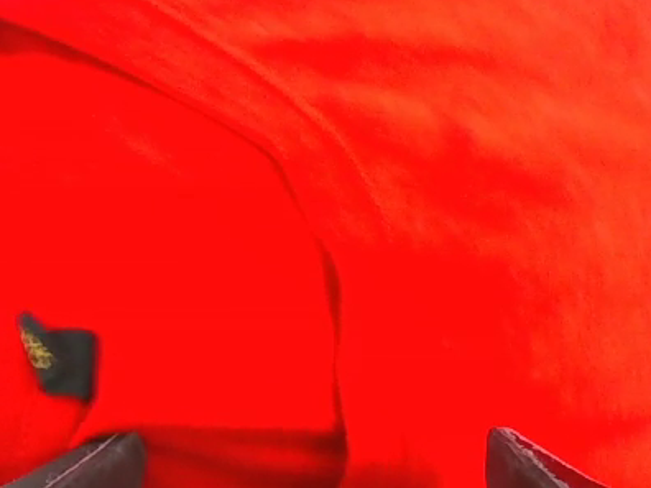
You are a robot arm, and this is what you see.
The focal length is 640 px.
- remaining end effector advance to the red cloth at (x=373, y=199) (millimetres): 52
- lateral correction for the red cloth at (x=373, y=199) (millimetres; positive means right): +16
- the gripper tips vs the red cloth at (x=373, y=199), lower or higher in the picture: lower
